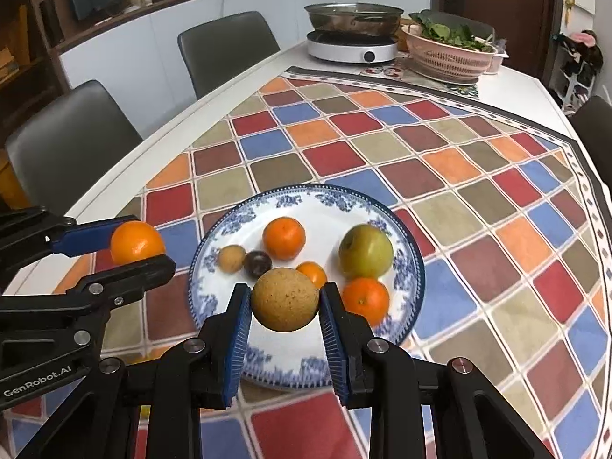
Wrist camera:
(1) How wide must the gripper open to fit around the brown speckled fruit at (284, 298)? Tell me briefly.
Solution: 25 mm wide.
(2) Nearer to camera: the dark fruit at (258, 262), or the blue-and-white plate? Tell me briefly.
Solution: The blue-and-white plate sits closer.
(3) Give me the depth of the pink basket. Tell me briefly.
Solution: It's roughly 480 mm from the lens.
